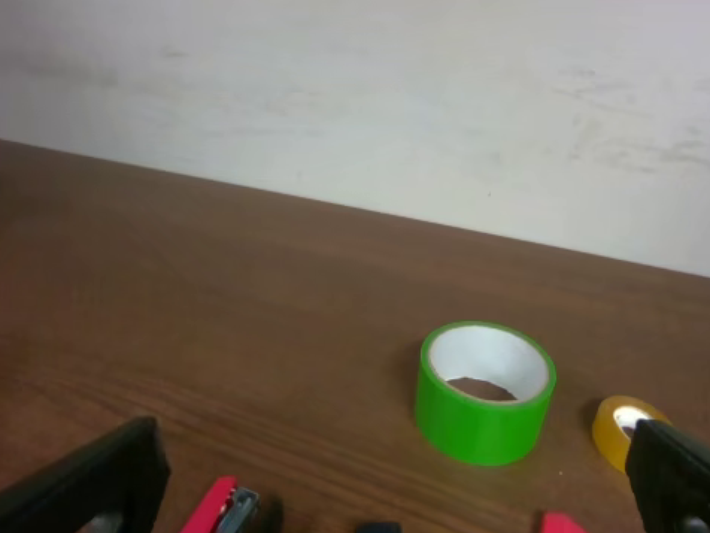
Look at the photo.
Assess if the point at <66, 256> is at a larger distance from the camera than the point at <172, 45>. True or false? false
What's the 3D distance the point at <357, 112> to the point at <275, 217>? It's about 17.0 centimetres.
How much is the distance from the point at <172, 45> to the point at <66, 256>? Roughly 32.7 centimetres.
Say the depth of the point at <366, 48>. It's roughly 57.8 centimetres from the lens.
